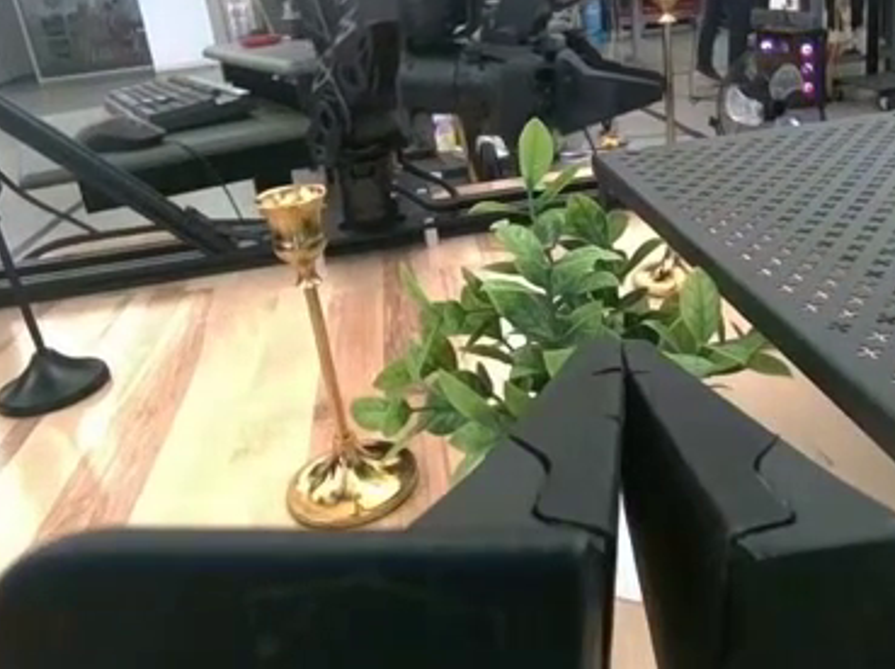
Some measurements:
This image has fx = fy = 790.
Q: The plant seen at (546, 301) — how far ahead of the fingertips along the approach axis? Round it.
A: 6 in forward.
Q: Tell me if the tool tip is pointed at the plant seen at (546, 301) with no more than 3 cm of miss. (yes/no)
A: no
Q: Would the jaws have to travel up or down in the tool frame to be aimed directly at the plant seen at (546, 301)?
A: Down.
